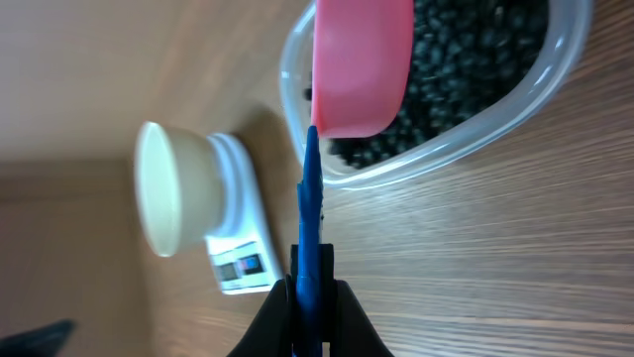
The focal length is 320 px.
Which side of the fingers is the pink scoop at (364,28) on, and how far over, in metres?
0.017 metres right
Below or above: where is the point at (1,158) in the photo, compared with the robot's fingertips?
above
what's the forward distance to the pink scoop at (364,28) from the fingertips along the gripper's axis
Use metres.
0.051 metres
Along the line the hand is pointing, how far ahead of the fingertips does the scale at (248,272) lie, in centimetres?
25.2 centimetres
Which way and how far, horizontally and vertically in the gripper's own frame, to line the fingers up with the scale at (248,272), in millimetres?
86 millimetres left and 209 millimetres down
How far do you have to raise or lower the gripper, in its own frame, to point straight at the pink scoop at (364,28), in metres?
0.072 metres up
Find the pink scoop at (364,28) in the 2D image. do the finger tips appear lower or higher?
lower
